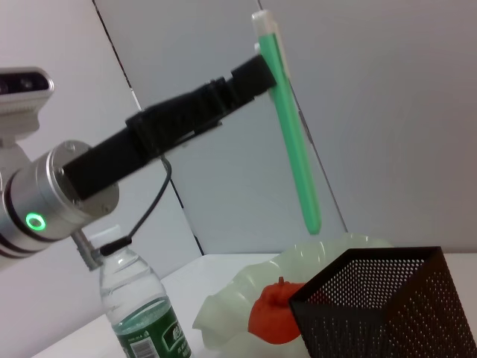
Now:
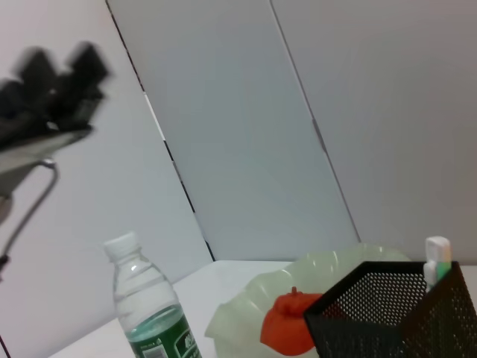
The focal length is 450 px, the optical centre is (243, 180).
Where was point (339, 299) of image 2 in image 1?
[324, 286]
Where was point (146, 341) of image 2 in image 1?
[134, 334]
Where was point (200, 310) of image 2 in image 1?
[189, 303]
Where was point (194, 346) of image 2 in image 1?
[182, 338]
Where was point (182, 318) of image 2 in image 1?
[169, 310]
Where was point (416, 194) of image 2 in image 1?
[401, 183]
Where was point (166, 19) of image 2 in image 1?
[150, 12]
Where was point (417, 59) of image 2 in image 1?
[400, 49]
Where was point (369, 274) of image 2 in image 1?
[354, 262]
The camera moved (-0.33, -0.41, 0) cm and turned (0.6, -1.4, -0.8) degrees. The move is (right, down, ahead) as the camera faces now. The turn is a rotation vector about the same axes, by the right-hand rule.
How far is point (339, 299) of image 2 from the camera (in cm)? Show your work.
In image 1: (324, 286)
Lens distortion: small
Corrected for the turn = (324, 286) rotated by (-0.6, 1.4, 0.8) degrees = (334, 293)
Disparity in y = 293 - 299 = -6 px, too small to triangulate
Depth by eye ~ 30.7 cm
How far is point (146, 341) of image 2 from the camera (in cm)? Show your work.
In image 1: (134, 334)
Lens distortion: small
Corrected for the turn = (134, 334) rotated by (-0.6, 1.4, 0.8) degrees = (143, 337)
Disparity in y = 337 - 341 = -4 px, too small to triangulate
Depth by eye ~ 43.1 cm
